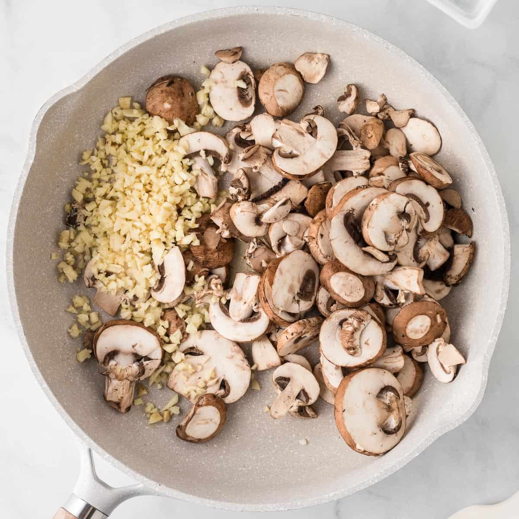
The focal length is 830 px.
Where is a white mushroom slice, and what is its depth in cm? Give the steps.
Location: (370, 411)
Edge pixels: (367, 368), (373, 454)
Size in the image = √((373 − 367)² + (454 − 368)²) = 86 px
Real size ≈ 4.7 cm
Depth = focal length × real size / size in the image = 830 × 4.7 / 86 = 45.4 cm
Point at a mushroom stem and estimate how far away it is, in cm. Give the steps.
Location: (285, 399)
Edge pixels: (273, 418), (297, 381)
Size in the image = √((297 − 273)² + (418 − 381)²) = 44 px
Real size ≈ 2.5 cm
Depth = focal length × real size / size in the image = 830 × 2.5 / 44 = 47.2 cm
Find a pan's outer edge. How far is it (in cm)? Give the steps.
Location: (493, 337)
Edge pixels: (158, 28), (358, 489)
Size in the image = √((358 − 158)² + (489 − 28)²) = 503 px
Real size ≈ 26.9 cm
Depth = focal length × real size / size in the image = 830 × 26.9 / 503 = 44.4 cm
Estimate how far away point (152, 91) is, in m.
0.476
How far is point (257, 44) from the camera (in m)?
0.480
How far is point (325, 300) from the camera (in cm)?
46.4
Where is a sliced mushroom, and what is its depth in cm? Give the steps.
Location: (125, 358)
Edge pixels: (119, 410), (130, 321)
Size in the image = √((130 − 119)² + (410 − 321)²) = 90 px
Real size ≈ 5.1 cm
Depth = focal length × real size / size in the image = 830 × 5.1 / 90 = 47.0 cm
